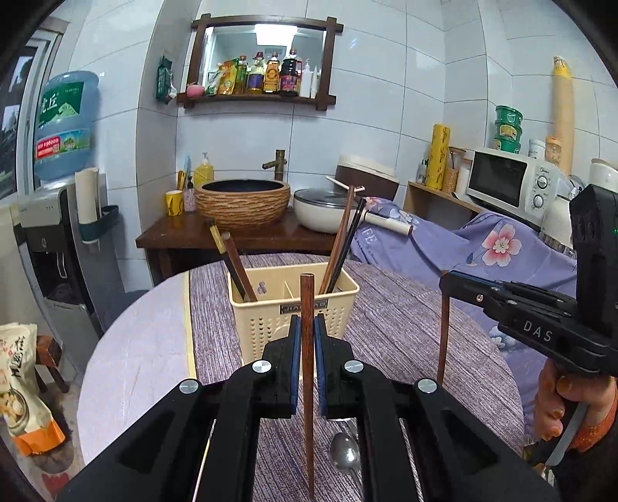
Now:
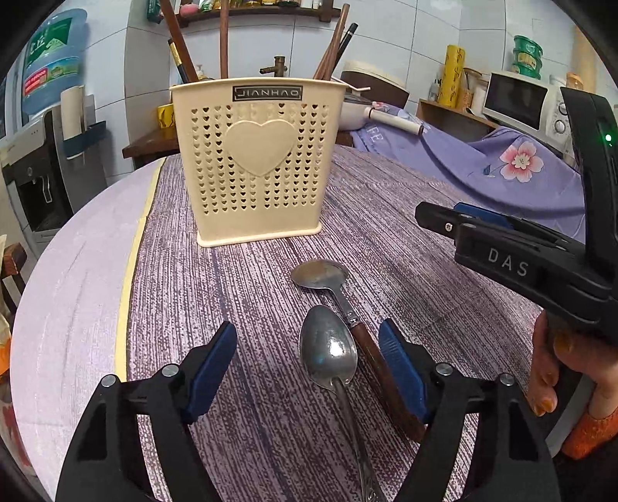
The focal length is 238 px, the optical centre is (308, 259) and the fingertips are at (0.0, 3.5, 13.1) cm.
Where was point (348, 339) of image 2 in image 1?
[357, 451]
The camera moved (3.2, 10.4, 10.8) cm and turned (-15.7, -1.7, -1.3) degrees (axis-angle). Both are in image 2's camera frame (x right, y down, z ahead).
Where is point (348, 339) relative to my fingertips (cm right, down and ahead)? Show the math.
Same point in image 1: (357, 451)
Lens distortion: too large to triangulate
Depth by eye ≈ 14.1 cm
Right of the camera ≈ 2.5 cm
Down from the camera ≈ 5.0 cm
Offset = (right, down, depth) - fingertips = (2.5, 5.0, 14.1) - (0.0, 3.5, 13.1) = (2.5, 1.5, 1.0) cm
Between the fingers? maybe
